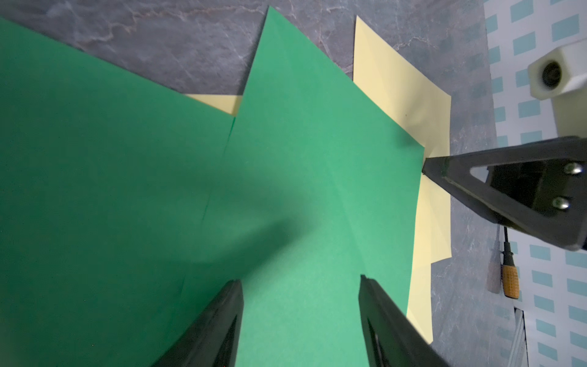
Centering the claw on the green paper seen at (331, 159) means moving it 2 cm right and 4 cm up.
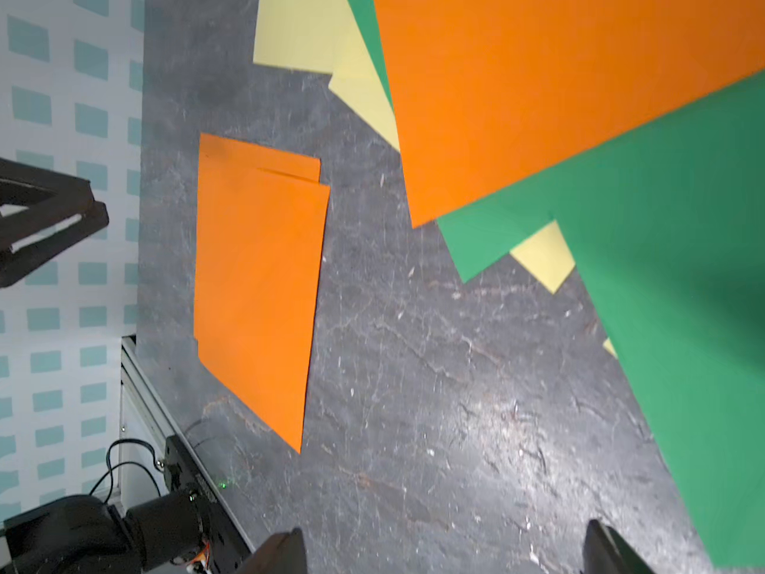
Centering the claw on the top orange sheet seen at (521, 80) means moving it 4 cm right and 11 cm up.
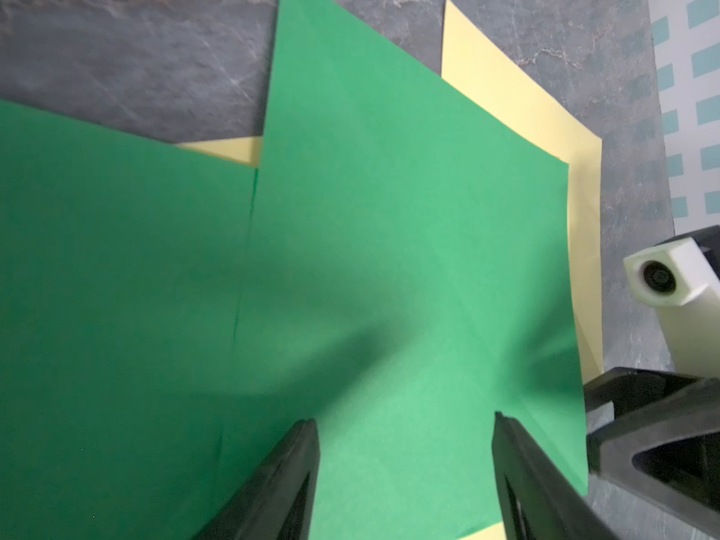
Centering the claw on the green paper seen at (408, 248) means moving it 0 cm right and 4 cm up.
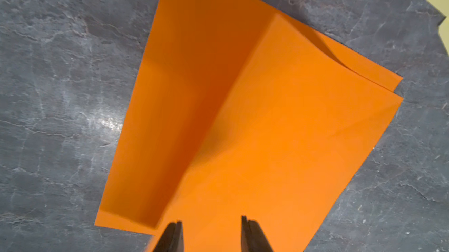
Centering the claw on the orange paper seen at (261, 111) means moving it 4 cm right and 1 cm up.
